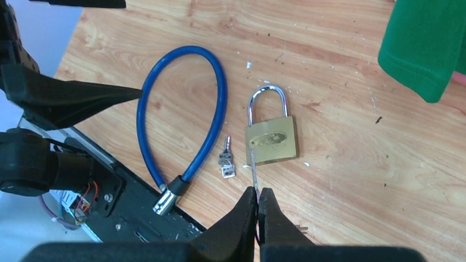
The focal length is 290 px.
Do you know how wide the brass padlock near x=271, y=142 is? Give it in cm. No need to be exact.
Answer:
~6 cm
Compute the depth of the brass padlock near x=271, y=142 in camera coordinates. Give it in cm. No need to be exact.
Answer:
~34 cm
